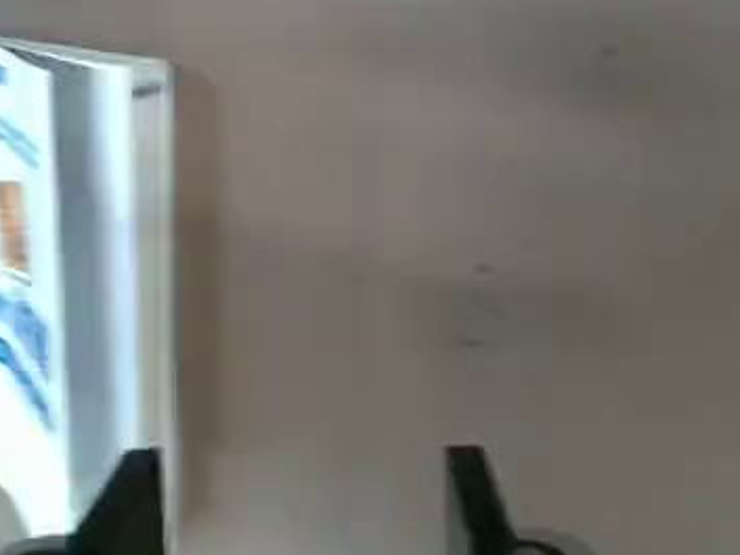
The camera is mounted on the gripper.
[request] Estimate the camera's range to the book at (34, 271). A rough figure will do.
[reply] About 35 centimeters
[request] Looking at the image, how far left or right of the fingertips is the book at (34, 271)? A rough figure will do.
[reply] 13 centimeters to the left
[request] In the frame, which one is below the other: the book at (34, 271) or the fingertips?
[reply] The fingertips
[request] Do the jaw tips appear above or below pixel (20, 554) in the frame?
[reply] Above
